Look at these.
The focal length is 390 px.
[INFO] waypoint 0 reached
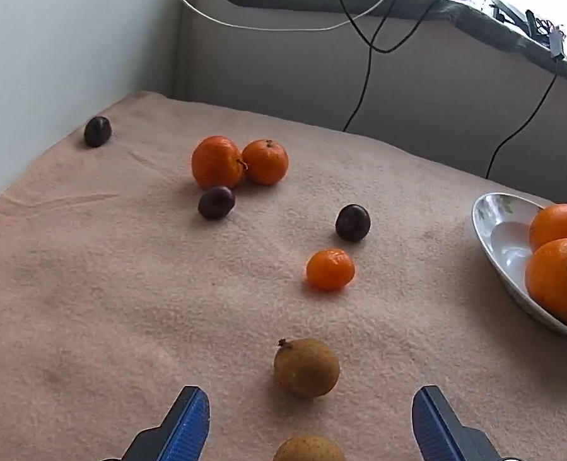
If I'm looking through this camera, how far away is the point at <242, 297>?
20 centimeters.

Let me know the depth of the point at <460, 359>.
19 centimeters.

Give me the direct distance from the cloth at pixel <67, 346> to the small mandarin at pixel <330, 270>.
15 centimeters.

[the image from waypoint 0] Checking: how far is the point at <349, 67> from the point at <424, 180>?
22 centimeters.

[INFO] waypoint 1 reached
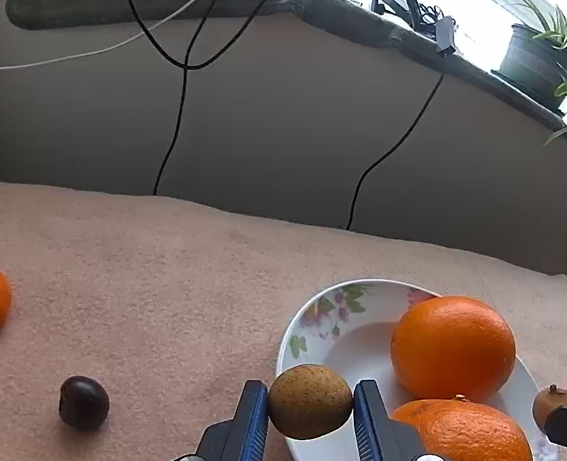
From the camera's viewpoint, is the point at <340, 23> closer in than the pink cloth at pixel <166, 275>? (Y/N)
N.

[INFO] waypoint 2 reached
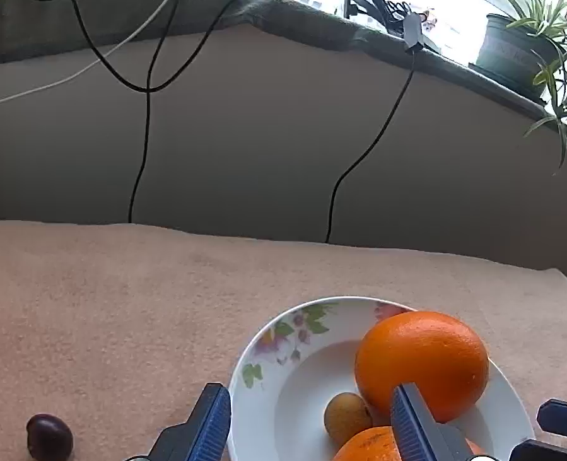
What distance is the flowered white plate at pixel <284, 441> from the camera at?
16 centimeters.

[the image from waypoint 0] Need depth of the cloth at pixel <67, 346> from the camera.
16 centimeters.

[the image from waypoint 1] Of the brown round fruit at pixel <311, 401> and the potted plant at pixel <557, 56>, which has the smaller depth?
The brown round fruit.

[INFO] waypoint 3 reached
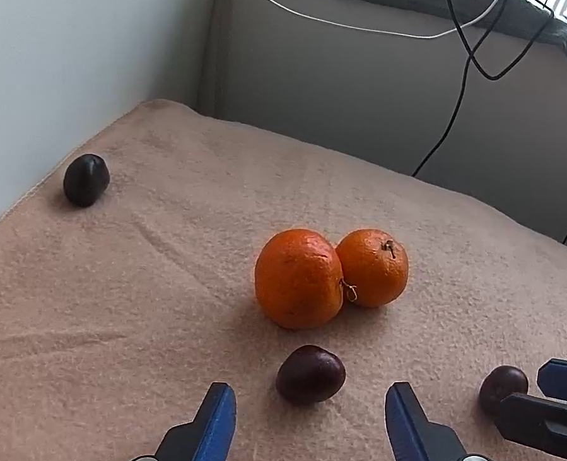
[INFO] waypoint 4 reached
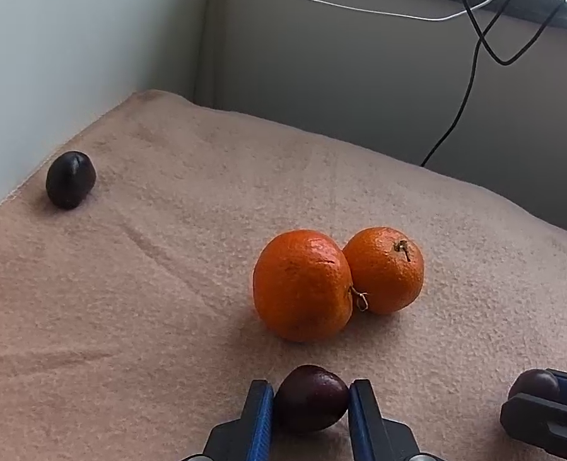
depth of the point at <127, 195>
18 centimeters.

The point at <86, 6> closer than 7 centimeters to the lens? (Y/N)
N.

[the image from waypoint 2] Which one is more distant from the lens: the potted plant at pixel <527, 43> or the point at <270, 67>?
The potted plant at pixel <527, 43>.

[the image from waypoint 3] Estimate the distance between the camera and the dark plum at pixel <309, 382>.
13 centimeters.

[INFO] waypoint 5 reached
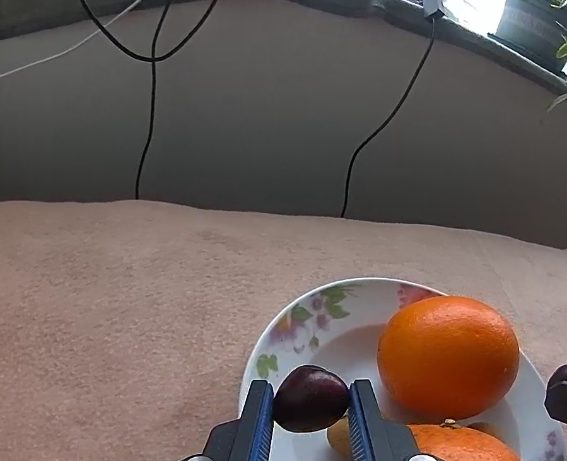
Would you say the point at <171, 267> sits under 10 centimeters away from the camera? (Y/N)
N.

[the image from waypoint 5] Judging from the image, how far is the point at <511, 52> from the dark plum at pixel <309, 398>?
48 centimeters.

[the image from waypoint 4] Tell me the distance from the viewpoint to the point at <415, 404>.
13 centimeters.

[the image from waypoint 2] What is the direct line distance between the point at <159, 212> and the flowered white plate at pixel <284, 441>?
33 centimeters.

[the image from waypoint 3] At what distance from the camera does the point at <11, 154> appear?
15 centimeters.

